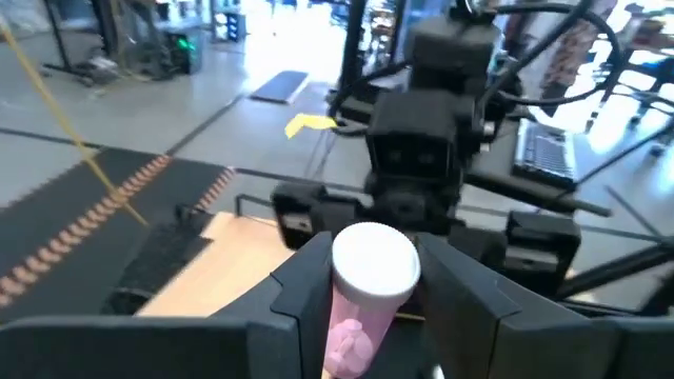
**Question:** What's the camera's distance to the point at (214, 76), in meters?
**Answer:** 4.101 m or so.

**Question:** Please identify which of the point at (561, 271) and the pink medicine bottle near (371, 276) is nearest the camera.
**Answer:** The pink medicine bottle near (371, 276).

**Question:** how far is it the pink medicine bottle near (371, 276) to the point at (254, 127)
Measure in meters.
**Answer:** I'd say 3.157 m.

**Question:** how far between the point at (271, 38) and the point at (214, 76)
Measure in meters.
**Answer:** My estimate is 1.859 m.

